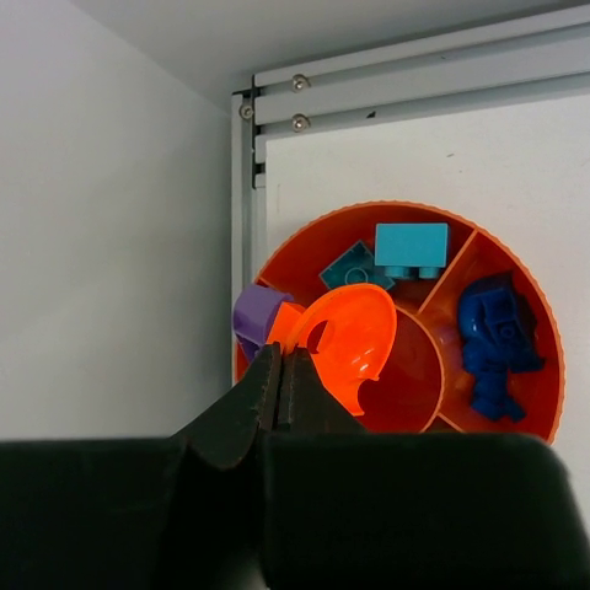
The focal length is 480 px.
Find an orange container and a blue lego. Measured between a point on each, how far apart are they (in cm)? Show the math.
Orange container: pixel (430, 386), depth ≈ 19.6 cm
Blue lego: pixel (408, 248), depth ≈ 21.1 cm
Gap in the image plane ≈ 5.8 cm
Depth gap = 21.1 − 19.6 = 1.5 cm
Straight-line distance = √(gap in the image plane² + depth gap²) = √(5.8² + 1.5²) = 6.0 cm
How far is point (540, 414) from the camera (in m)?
0.210
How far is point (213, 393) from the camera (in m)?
0.413
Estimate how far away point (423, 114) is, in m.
0.310
